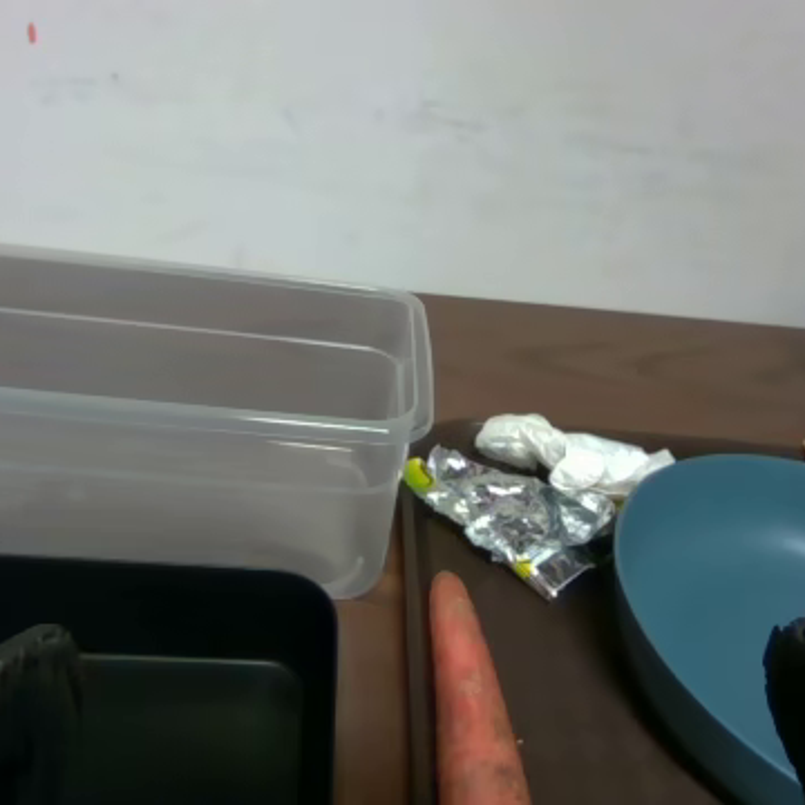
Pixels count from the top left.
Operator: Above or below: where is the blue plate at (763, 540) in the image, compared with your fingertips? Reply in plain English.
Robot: In the image, the blue plate at (763, 540) is above the fingertips.
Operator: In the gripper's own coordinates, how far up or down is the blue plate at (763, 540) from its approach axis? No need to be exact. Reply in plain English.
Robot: The gripper's vertical error to the blue plate at (763, 540), expressed in its own frame, is 6 in down.
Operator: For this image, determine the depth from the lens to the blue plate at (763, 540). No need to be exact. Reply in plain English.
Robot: The blue plate lies at roughly 14 in from the camera.
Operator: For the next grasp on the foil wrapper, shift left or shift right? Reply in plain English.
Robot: To line up with the foil wrapper, the gripper must shift right.
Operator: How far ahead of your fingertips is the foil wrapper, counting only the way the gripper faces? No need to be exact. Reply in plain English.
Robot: The forward distance from the fingertips along the tool axis to the foil wrapper is 9 in.
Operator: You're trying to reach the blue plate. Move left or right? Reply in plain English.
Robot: Horizontally, the blue plate is offset from the gripper to the right.
